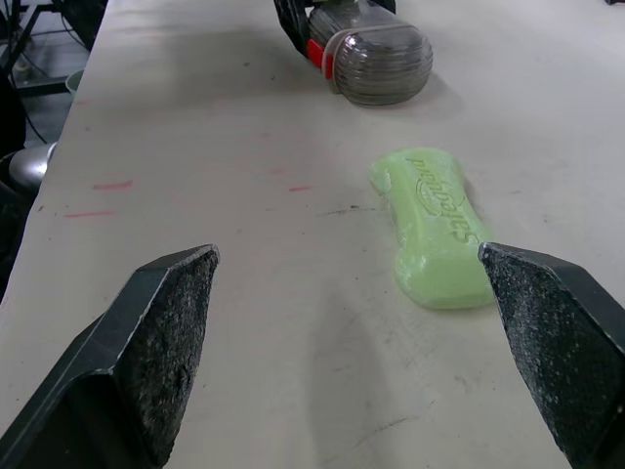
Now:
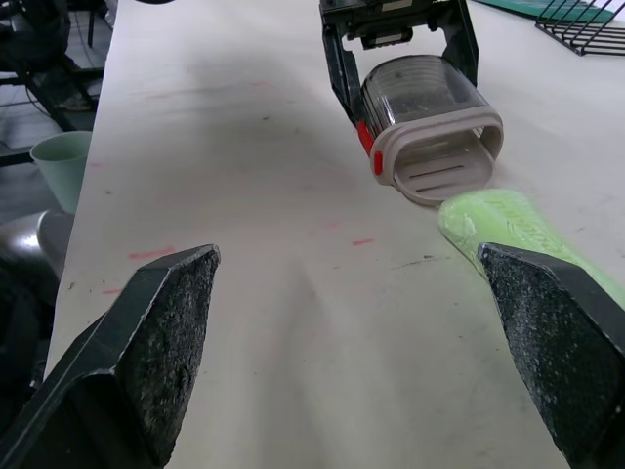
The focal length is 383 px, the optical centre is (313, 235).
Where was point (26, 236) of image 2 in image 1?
[38, 164]
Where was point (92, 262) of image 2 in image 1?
[62, 190]
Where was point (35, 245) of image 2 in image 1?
[44, 173]
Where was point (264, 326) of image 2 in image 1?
hidden
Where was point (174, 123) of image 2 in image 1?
[161, 64]
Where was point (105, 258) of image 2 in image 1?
[74, 187]
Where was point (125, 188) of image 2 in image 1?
[103, 125]
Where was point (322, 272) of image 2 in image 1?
[252, 213]
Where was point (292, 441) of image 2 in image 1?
hidden
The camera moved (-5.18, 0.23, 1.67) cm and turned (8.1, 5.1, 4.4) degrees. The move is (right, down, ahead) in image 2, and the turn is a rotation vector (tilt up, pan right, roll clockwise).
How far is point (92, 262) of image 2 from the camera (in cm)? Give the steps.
Same point in image 1: (62, 190)
Lens distortion: small
With the camera's turn undone = (62, 190) rotated by (-8.1, -5.1, -4.4) degrees = (10, 265)
Disparity in x = 10 − 92 = -82 px
Pixels from centre = 10 − 313 = -303 px
Depth = (focal length × move right − pixels from centre × move ahead) ÷ disparity = (383 × (-5.18) − (-303) × 1.67) ÷ (-82) = (-1983.94 − (-506.01)) ÷ (-82) = -1477.93 ÷ (-82) = 18.0 cm
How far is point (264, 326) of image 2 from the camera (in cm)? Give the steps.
Same point in image 1: hidden, so can't triangulate
Depth ≈ 14.8 cm
